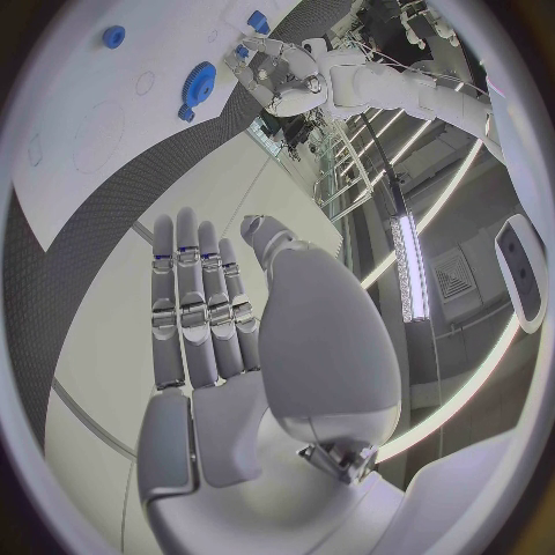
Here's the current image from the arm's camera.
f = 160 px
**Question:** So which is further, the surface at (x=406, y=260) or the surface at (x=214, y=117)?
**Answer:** The surface at (x=406, y=260)

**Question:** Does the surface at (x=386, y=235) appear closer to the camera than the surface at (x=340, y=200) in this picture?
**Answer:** Yes

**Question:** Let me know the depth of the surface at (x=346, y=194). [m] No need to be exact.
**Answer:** 2.9 meters

